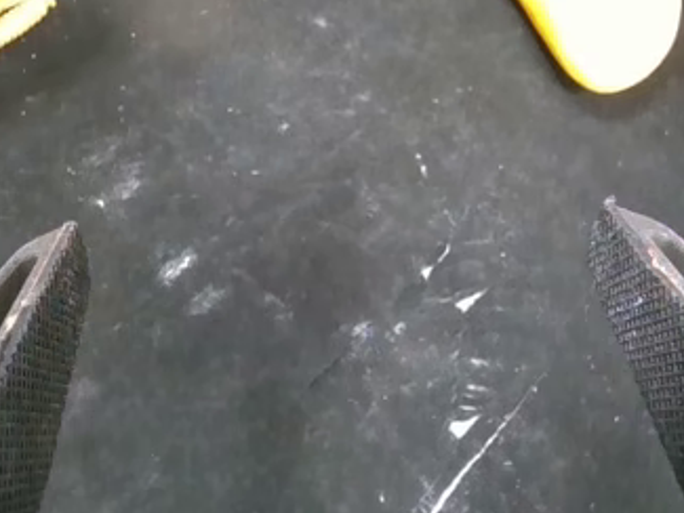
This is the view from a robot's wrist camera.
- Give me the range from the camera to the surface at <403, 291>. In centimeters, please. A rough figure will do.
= 25
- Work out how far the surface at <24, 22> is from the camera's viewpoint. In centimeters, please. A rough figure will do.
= 25
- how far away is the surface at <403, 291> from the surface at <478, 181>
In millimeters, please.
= 60
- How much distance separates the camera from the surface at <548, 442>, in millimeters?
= 244
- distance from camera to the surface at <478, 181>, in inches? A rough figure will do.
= 11
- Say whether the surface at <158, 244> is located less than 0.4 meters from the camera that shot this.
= yes
